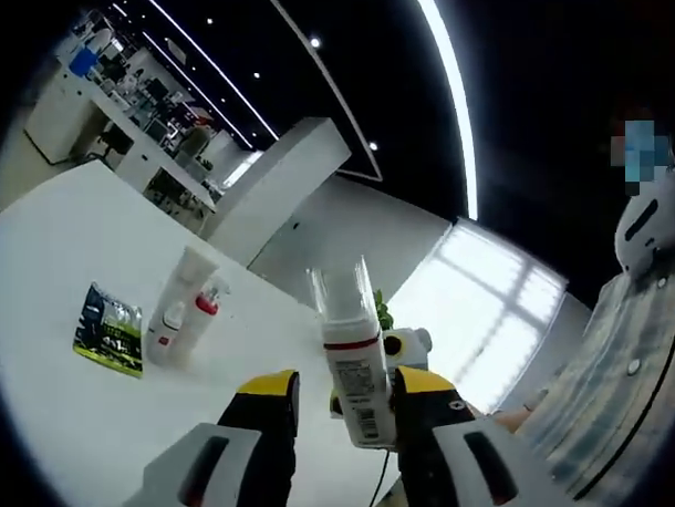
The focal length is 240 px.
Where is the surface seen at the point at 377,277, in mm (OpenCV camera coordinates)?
(491, 288, 2807)

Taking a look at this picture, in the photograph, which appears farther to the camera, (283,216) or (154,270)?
(283,216)

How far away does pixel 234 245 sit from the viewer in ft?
8.89

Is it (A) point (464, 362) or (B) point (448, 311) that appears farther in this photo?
(B) point (448, 311)

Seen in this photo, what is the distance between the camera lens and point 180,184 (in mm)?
1798

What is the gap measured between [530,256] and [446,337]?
145.6 cm

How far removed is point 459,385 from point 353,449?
6.671ft

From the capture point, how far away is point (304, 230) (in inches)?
145.23

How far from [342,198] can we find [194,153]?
2.50 metres

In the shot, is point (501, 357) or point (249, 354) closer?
point (249, 354)

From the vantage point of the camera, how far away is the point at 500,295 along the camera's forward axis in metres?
2.09

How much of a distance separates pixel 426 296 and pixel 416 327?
1.228ft

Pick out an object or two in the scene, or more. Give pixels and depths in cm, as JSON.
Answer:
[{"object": "bottle", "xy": [353, 361], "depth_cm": 9.5}, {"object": "standing group", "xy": [184, 311], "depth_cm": 27.7}]

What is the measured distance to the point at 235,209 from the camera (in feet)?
8.28

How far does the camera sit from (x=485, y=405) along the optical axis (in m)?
1.58

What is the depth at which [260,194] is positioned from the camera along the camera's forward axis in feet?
8.63

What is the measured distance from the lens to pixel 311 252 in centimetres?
340.7

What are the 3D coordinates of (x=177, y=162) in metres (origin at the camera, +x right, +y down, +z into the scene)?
(-2.251, -1.313, 2.546)
